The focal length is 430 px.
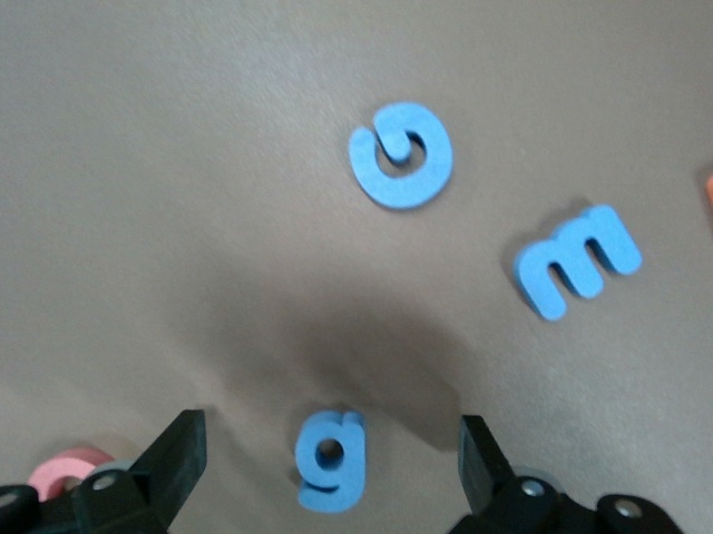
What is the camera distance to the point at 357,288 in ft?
0.483

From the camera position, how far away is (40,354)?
0.152 metres

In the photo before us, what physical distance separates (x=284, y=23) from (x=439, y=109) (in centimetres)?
5.8

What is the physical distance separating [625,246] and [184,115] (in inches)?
5.90

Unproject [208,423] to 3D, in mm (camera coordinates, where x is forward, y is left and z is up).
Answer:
(153, 54, -54)

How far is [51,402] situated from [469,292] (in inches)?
6.04

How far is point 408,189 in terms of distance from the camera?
0.449 ft

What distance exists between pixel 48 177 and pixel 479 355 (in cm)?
16.0

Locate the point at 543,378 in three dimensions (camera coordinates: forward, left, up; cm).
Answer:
(14.8, -6.3, -3.7)

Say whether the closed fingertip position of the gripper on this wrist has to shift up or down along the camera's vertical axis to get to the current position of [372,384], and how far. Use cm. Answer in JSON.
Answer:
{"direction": "up", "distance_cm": 2.3}

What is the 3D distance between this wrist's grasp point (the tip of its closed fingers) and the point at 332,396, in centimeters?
2.3

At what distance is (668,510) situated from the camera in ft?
0.498

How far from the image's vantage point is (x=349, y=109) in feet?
0.465

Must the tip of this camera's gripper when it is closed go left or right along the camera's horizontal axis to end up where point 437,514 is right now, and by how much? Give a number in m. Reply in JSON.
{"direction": "right", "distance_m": 0.038}

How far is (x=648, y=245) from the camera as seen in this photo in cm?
14.3

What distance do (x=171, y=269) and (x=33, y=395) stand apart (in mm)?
69

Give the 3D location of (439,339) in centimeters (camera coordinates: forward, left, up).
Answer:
(14.8, -2.7, -2.3)

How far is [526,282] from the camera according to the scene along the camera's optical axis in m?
0.138

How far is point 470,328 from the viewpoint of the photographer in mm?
147

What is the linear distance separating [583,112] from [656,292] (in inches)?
2.56

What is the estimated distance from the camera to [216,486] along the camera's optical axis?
15.5 centimetres

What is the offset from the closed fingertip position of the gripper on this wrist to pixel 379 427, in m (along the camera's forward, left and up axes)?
(-0.012, -0.017, 0.007)
